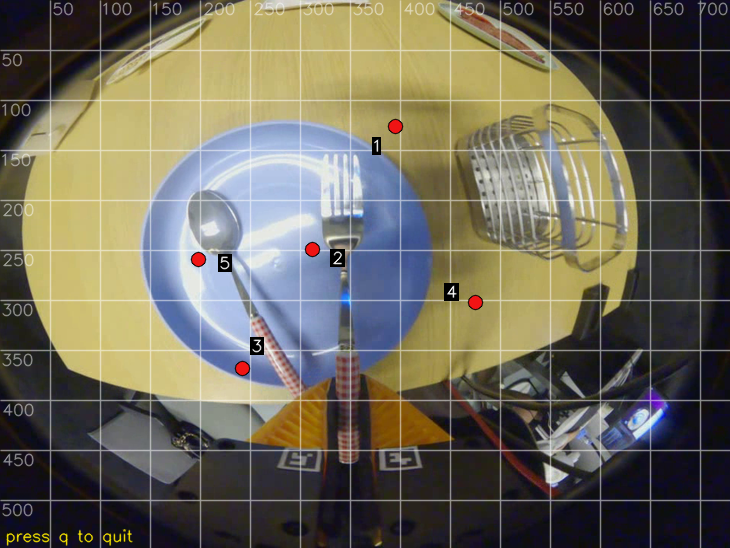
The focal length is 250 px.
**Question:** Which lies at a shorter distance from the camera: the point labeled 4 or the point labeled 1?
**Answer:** the point labeled 1

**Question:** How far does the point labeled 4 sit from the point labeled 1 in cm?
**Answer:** 18.3 cm

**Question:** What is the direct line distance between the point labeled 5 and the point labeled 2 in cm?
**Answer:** 9.0 cm

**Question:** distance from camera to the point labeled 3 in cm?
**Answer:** 16.6 cm

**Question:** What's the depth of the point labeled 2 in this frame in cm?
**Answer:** 17.0 cm

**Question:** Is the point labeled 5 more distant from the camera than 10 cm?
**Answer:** yes

